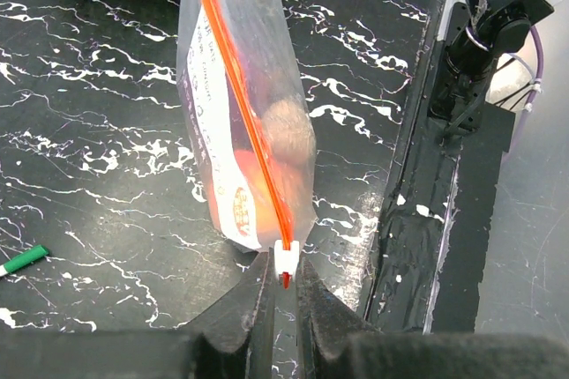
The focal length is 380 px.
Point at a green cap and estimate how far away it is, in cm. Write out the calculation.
Position in the image: (36, 253)
Edges: (6, 268), (45, 248)
Apparent size = sqrt((45 - 6)**2 + (268 - 248)**2) = 44 px
Physical size ~ 4.3 cm
Distance = focal length * physical size / apparent size = 380 * 4.3 / 44 = 37.1 cm
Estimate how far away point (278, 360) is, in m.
0.392
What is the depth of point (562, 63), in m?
0.541
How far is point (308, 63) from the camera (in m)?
0.500
